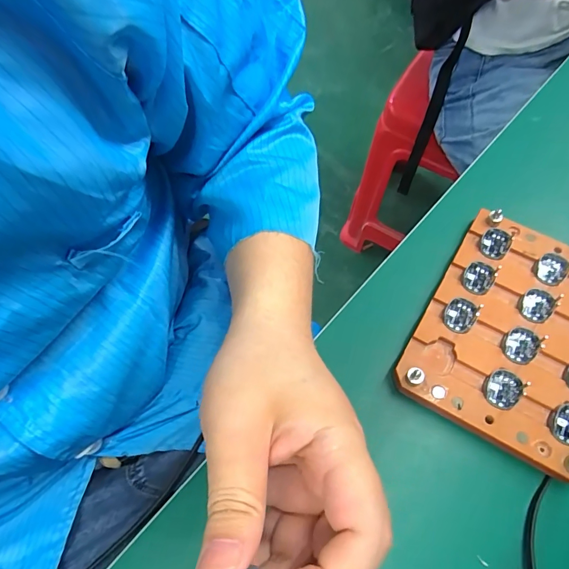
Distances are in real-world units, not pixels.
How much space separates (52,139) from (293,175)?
0.471ft

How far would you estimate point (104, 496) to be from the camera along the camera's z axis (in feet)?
1.230

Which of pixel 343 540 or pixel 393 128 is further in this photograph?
pixel 393 128

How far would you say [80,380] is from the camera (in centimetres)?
29.6

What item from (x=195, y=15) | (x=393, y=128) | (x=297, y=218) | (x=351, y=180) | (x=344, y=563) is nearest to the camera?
(x=344, y=563)

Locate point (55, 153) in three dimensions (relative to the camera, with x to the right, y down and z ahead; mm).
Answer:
(-92, -52, 178)

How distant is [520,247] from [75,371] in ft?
1.216

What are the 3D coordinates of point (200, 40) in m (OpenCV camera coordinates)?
(-0.040, -0.121, 0.217)

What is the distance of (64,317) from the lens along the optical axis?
258 mm

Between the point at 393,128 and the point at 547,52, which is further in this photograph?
the point at 393,128

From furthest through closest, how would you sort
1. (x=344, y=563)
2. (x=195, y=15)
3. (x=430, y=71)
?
1. (x=430, y=71)
2. (x=195, y=15)
3. (x=344, y=563)

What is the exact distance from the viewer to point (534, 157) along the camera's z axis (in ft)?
1.287

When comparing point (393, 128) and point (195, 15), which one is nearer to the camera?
point (195, 15)

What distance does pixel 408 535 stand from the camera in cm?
25.2

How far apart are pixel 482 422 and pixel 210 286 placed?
270 millimetres

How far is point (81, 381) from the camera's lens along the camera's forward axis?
295mm

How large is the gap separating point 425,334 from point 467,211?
140 mm

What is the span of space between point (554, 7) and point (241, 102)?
1.753 ft

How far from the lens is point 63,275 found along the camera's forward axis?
23.9cm

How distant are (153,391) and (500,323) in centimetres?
29.7

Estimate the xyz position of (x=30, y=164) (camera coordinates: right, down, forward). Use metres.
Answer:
(-0.097, -0.045, 0.170)

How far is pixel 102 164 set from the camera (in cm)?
19.5

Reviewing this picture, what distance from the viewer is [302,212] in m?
0.266
